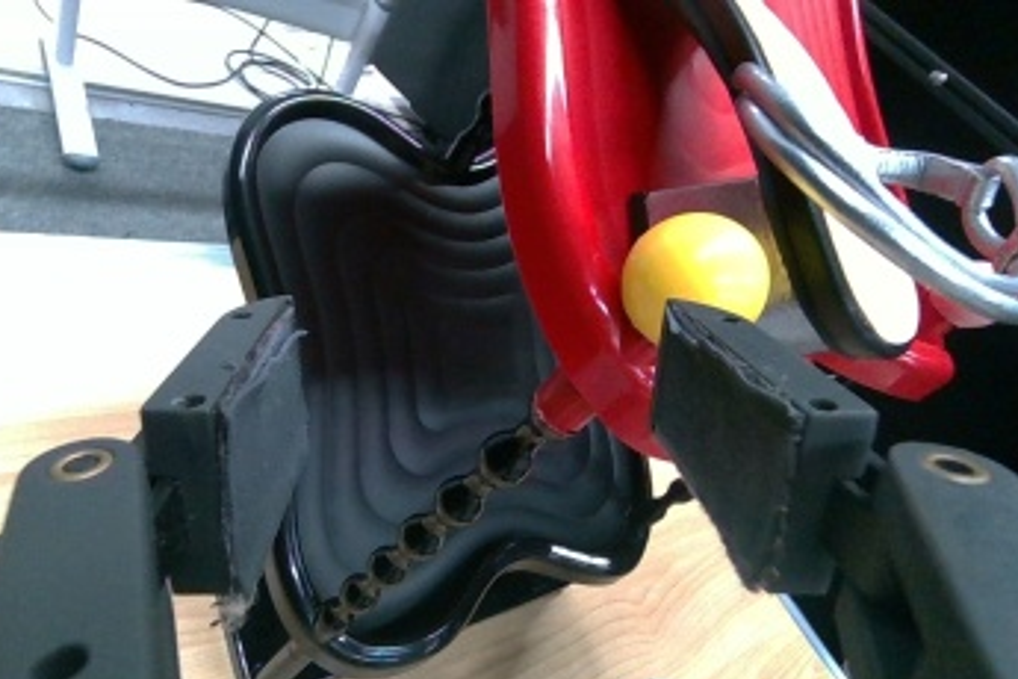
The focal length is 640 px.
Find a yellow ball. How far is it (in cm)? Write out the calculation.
Pixel: (697, 261)
Endpoints: (623, 287), (764, 257)
Span in the image = sqrt((764 - 623)^2 + (287 - 257)^2) = 144 px
True span: about 3.0 cm
Distance from the camera = focal length * true span / span in the image = 640 * 3.0 / 144 = 13.3 cm
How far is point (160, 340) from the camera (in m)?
0.472
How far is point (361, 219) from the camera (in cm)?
35.7
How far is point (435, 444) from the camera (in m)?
0.367
